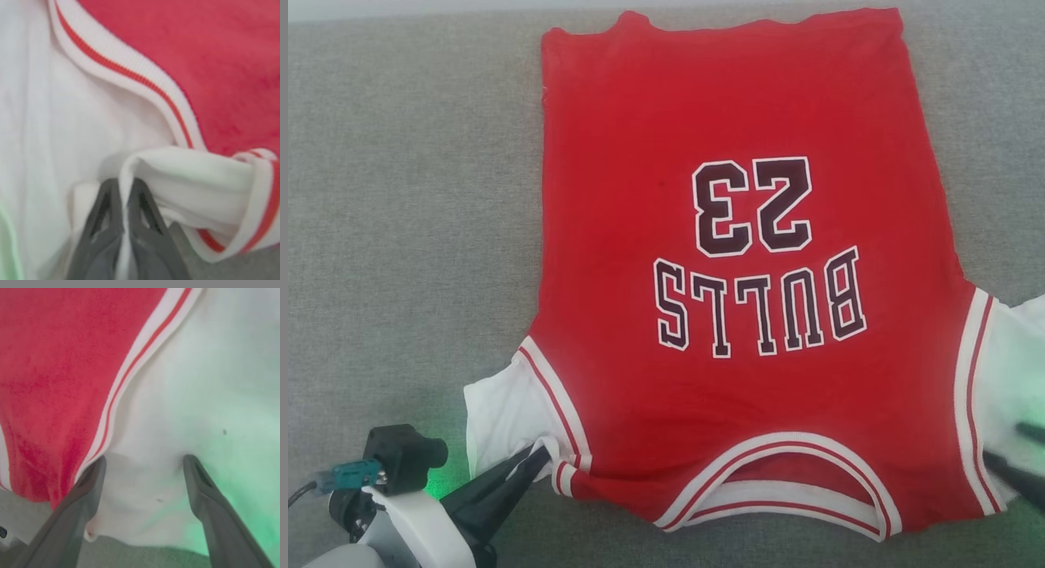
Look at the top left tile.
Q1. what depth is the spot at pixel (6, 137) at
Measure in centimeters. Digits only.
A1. 7.9

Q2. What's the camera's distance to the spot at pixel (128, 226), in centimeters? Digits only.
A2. 7.6

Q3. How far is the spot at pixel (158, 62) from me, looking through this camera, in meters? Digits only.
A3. 0.109

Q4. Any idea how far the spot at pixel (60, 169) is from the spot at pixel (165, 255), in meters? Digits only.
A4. 0.038

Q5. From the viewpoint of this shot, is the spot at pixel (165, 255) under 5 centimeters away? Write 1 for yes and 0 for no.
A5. 0

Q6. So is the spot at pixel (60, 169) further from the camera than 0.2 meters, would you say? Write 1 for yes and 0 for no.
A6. 0

